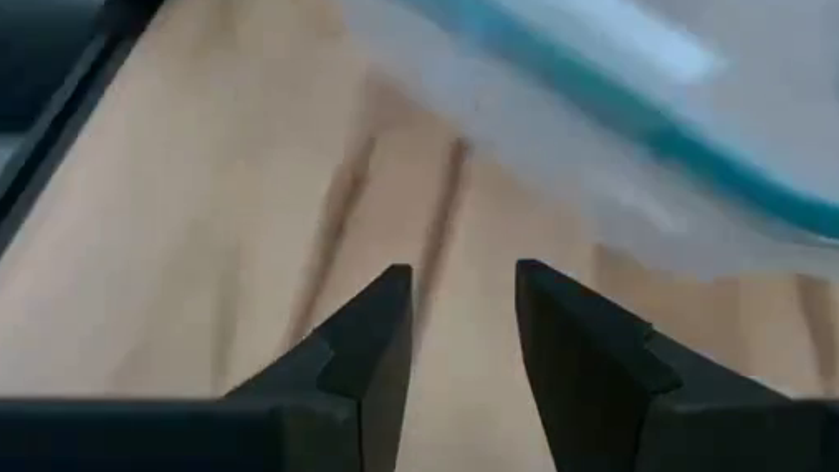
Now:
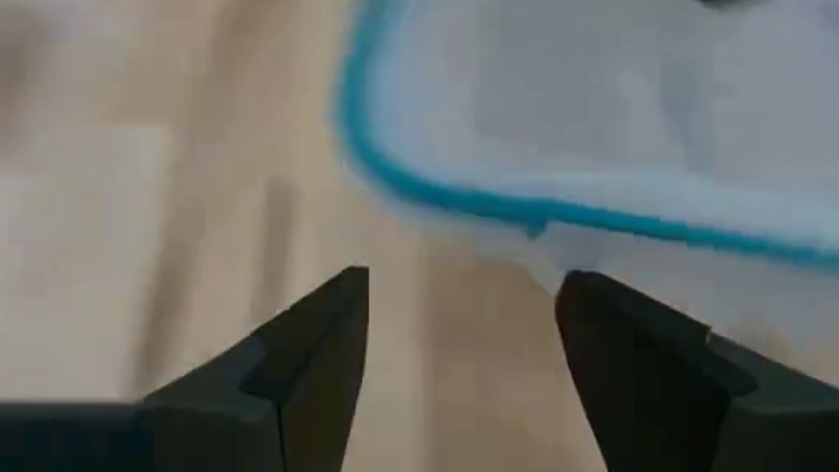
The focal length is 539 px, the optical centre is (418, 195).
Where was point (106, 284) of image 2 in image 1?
[273, 181]
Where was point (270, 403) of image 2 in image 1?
on the gripper
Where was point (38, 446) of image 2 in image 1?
on the gripper
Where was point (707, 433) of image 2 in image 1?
on the gripper
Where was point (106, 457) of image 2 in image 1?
on the gripper
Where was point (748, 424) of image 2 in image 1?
on the gripper
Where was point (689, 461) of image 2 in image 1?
on the gripper
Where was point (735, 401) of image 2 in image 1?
on the gripper
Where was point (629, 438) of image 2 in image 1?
on the gripper
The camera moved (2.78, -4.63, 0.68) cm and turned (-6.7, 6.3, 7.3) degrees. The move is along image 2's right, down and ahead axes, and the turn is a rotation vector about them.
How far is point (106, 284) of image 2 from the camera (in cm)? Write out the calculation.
Same point in image 1: (273, 181)
Lens distortion: small
Without the rotation = (273, 181) rotated by (6.7, -6.3, -7.3) degrees = (201, 139)
Shift in y = 139 − 284 = -145 px
Pixels from centre = 139 − 195 = -56 px
Depth = (focal length × move down − pixels from centre × move ahead) / shift = (539 × (-4.63) − (-56) × 0.68) / (-145) = (-2495.57 − (-38.08)) / (-145) = -2457.49 / (-145) = 16.9 cm
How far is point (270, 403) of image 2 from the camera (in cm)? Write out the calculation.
Same point in image 1: it moves with the camera, so can't triangulate
Depth ≈ 5.5 cm
